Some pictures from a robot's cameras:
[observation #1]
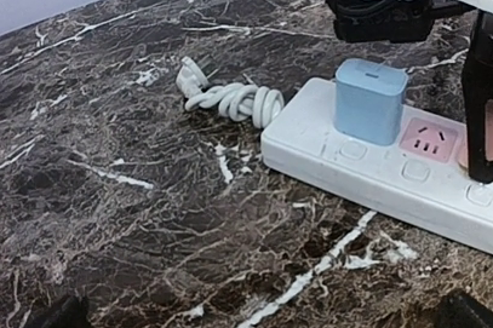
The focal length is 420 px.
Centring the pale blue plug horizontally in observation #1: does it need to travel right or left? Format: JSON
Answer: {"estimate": "left"}
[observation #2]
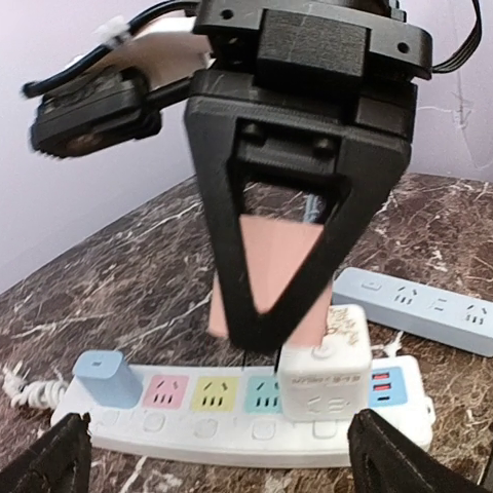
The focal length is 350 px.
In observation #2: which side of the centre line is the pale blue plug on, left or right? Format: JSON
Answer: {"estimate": "left"}
